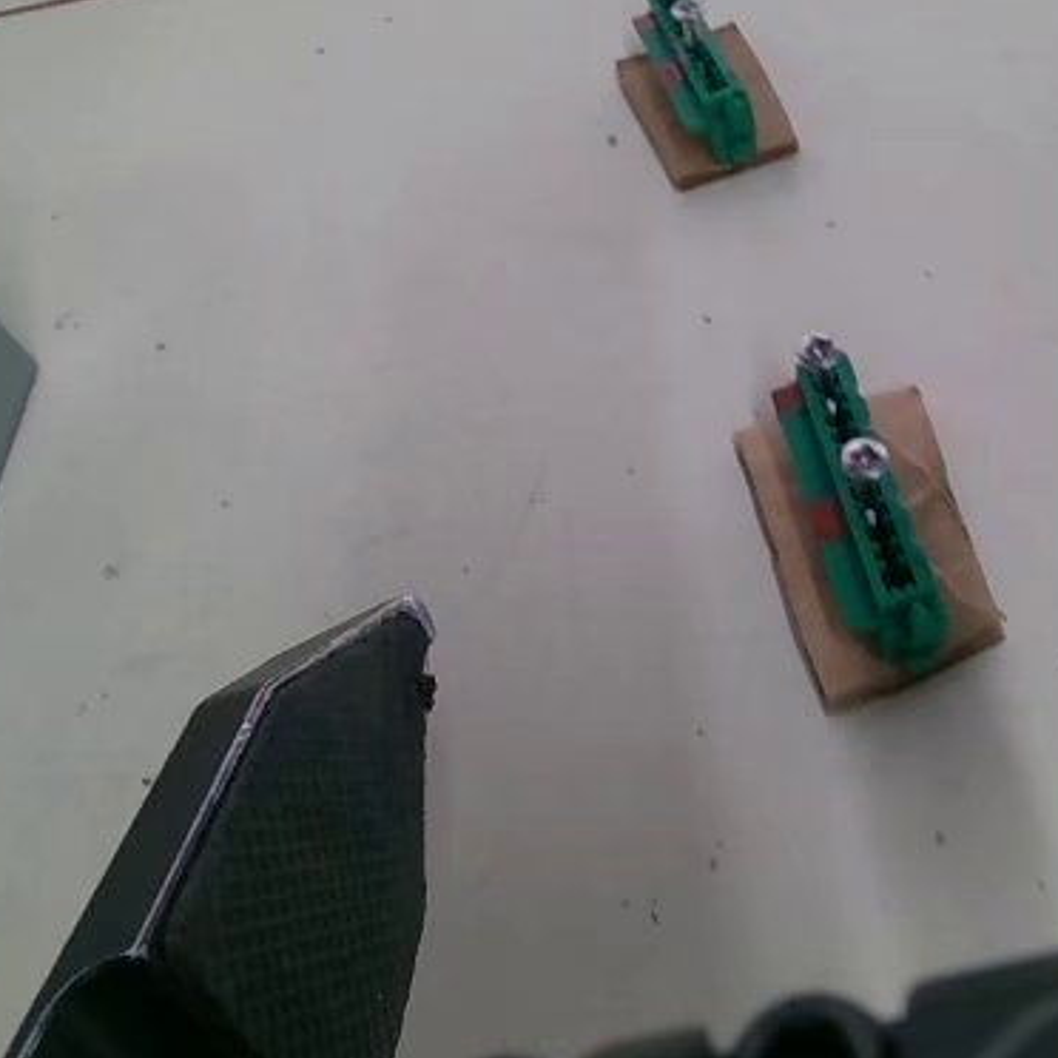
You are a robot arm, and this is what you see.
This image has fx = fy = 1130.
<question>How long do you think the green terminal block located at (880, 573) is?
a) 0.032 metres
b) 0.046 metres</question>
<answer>b)</answer>
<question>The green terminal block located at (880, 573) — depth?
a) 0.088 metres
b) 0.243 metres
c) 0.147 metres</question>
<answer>c)</answer>
